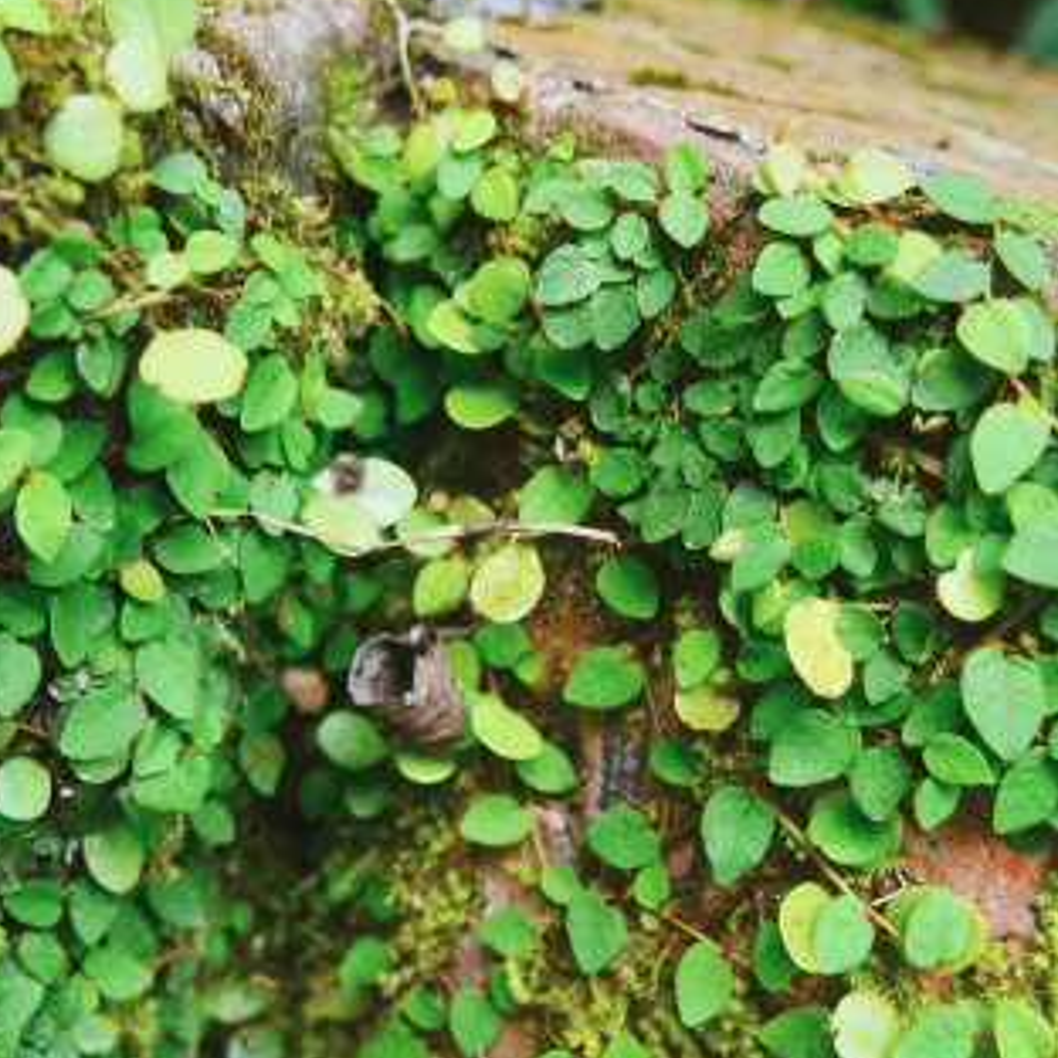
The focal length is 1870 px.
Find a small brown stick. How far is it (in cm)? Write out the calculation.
Position in the image: (425, 534)
Edge pixels: (211, 517), (615, 537)
Apparent span = √((615 - 211)² + (537 - 517)²) = 404 px
Physical span ≈ 8.8 cm
Distance from the camera = focal length × physical span / apparent span = 1870 × 8.8 / 404 = 40.7 cm
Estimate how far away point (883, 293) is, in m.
0.358
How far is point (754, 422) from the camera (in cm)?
37.2
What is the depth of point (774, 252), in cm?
36.3
